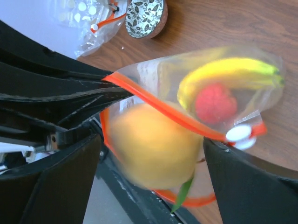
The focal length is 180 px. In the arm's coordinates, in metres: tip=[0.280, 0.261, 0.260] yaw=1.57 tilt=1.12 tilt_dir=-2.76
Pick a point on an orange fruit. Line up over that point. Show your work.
Orange fruit: at (153, 145)
Where the gripper would land: (150, 137)
Offset right in the image ~ 0.011 m
Offset up in the image ~ -0.006 m
Image right, in the arm's axes = (cos(yaw), sin(yaw)) = (cos(1.57), sin(1.57)) = (0.001, 1.000)
Image up, in the arm's axes = (-sin(yaw), cos(yaw)) = (-1.000, 0.001)
Move = offset right * image right + offset up * image up = 0.011 * (0.001, 1.000) + (-0.006) * (-1.000, 0.001) = (0.006, 0.011) m
Target = tip + move = (0.280, 0.261) + (0.006, 0.011) = (0.286, 0.272) m
Distance to move = sqrt(0.006**2 + 0.011**2) = 0.013 m
Lined up to begin with (within 0.02 m)? 0.013 < 0.02, so yes
